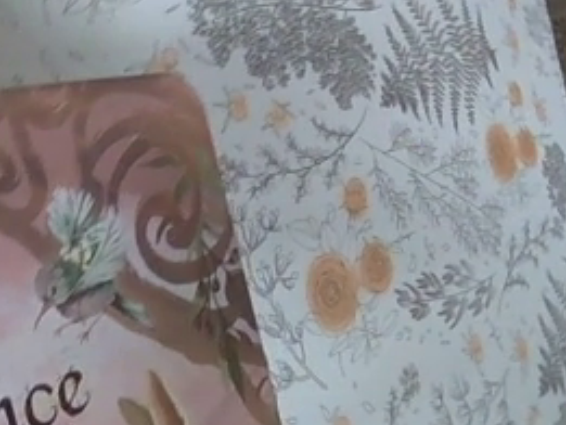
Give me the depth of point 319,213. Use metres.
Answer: Around 0.43 metres.
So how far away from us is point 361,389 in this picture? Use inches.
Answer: Around 17 inches.
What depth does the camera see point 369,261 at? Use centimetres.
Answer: Around 45 centimetres.
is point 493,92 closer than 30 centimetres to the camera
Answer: No.
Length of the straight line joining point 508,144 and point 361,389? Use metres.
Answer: Around 0.24 metres.
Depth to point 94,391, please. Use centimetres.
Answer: Around 21 centimetres.
